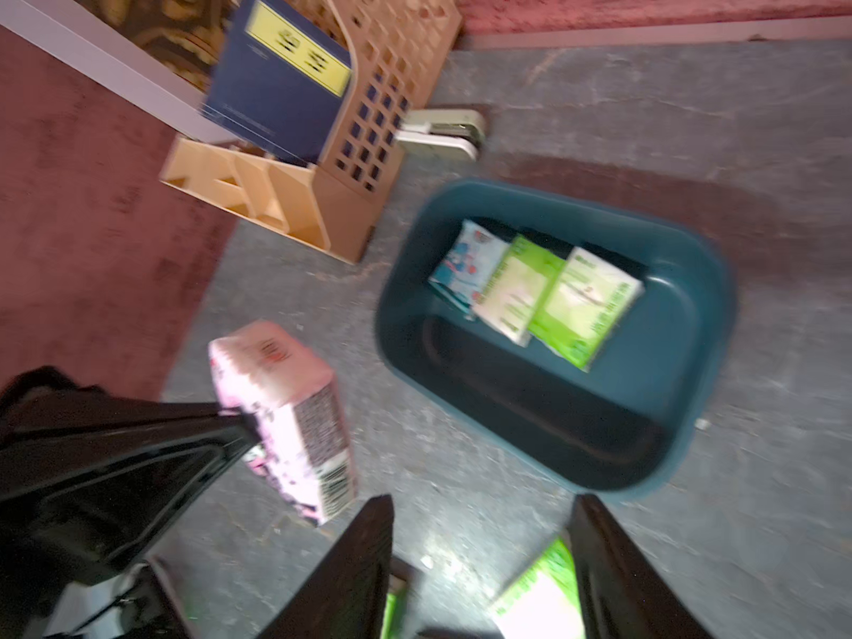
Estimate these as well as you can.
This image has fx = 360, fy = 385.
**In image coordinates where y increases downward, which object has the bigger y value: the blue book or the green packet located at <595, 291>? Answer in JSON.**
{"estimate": "the green packet"}

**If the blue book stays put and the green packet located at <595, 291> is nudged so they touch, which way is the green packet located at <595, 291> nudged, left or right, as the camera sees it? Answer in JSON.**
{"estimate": "left"}

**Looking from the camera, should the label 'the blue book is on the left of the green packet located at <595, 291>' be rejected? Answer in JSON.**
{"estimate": "no"}

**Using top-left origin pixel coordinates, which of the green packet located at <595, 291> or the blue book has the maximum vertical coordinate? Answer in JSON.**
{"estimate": "the green packet"}

